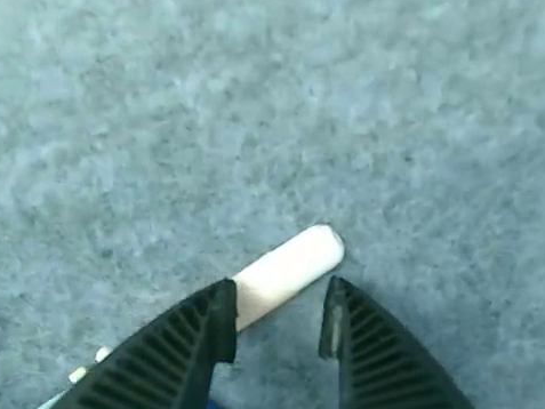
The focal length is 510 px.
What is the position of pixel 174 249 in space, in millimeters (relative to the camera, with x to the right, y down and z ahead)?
(-24, 11, 128)

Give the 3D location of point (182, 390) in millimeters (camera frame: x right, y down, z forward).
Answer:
(-16, 33, 91)

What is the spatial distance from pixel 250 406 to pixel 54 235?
0.070 m

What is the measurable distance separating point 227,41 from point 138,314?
2.88 inches

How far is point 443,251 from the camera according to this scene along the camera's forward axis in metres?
0.124

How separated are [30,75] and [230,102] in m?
0.045

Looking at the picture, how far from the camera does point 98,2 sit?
109 millimetres

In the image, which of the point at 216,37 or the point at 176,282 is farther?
the point at 176,282

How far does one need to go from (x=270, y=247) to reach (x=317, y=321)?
0.94 inches

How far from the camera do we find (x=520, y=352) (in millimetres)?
132

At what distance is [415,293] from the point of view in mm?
128

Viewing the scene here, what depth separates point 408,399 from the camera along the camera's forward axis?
88 mm

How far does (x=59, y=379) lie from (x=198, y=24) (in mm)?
103

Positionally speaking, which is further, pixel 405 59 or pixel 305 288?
pixel 305 288

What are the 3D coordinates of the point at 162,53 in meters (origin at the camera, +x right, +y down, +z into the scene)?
(-0.024, -0.033, 0.112)

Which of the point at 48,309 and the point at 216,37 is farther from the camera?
the point at 48,309

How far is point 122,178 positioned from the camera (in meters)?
0.123

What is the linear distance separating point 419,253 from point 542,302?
3.3 centimetres

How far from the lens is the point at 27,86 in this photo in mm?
117

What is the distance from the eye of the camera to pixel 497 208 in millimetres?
119

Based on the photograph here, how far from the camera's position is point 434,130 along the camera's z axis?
11.4cm
